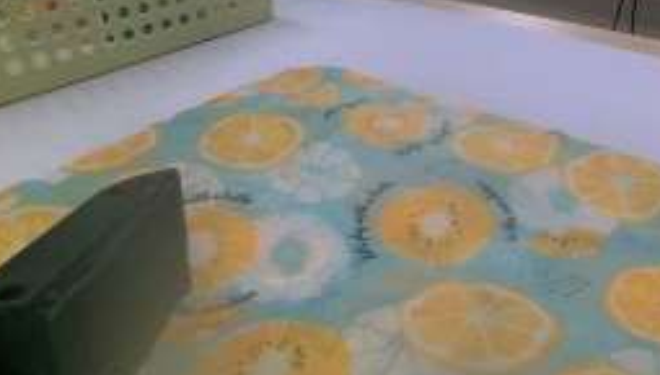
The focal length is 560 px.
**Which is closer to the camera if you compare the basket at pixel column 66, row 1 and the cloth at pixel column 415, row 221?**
The cloth.

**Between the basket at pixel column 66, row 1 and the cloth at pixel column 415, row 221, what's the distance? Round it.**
~27 centimeters.

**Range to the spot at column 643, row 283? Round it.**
~19 centimeters.

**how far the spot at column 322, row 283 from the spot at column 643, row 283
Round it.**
~11 centimeters.

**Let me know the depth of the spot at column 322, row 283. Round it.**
~21 centimeters.

